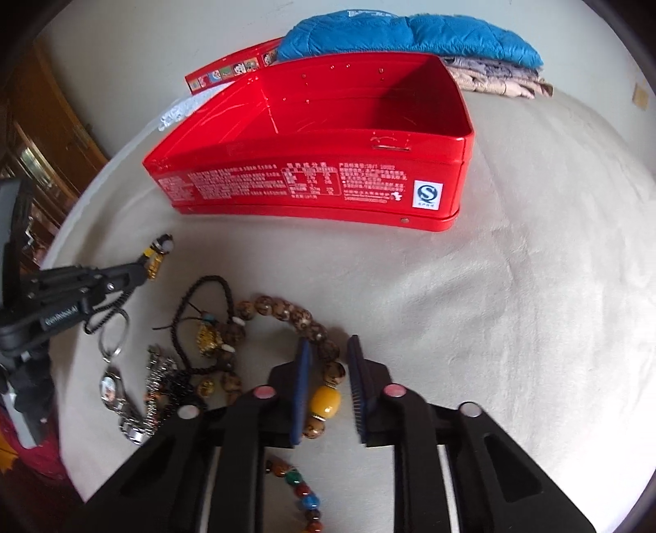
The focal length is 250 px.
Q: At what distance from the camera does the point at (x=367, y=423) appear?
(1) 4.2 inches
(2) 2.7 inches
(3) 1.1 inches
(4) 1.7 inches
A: (2) 2.7 inches
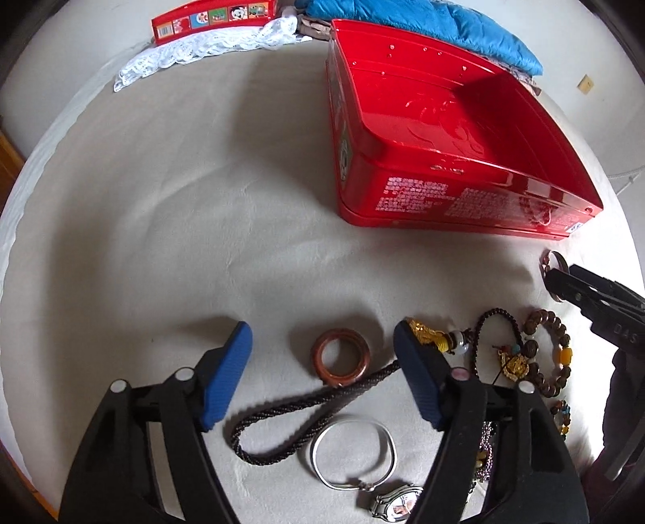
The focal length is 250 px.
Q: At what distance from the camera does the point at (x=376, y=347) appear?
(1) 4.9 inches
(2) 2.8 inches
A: (1) 4.9 inches
